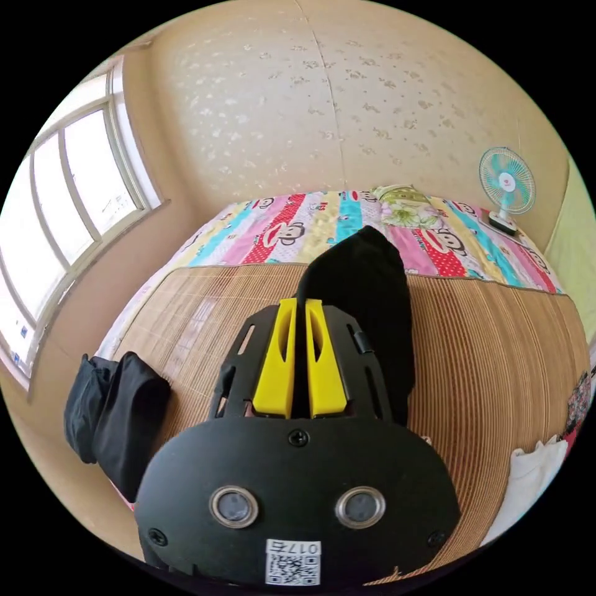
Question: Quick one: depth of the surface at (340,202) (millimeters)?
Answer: Roughly 762 mm.

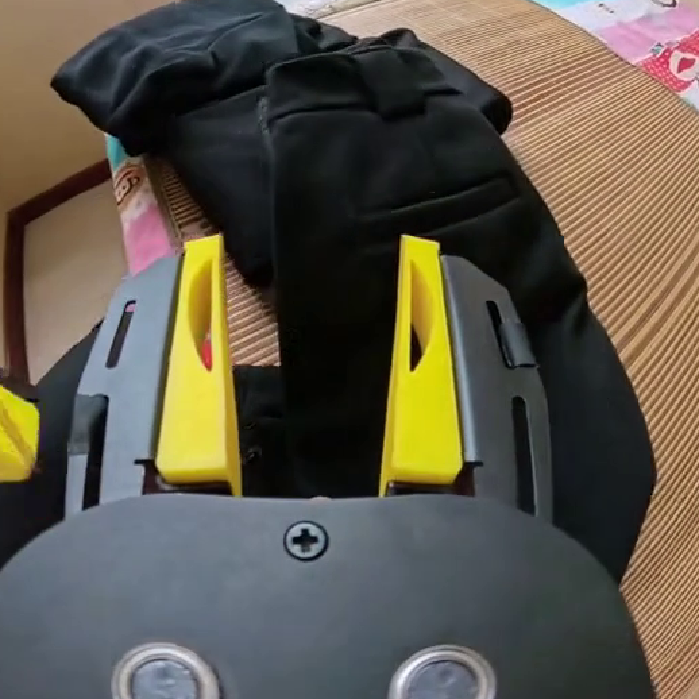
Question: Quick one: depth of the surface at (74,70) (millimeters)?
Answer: Roughly 293 mm.

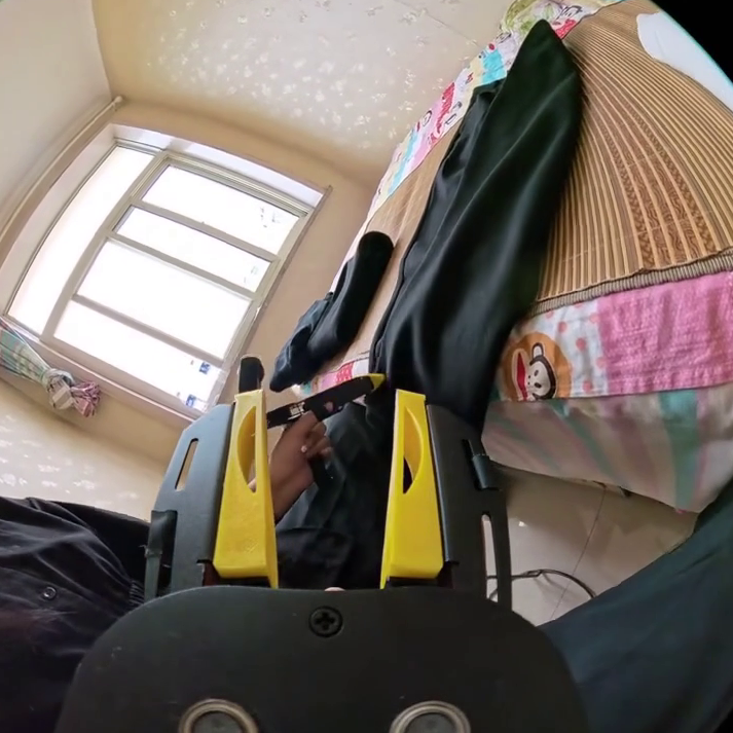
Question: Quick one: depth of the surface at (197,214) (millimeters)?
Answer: Roughly 1634 mm.

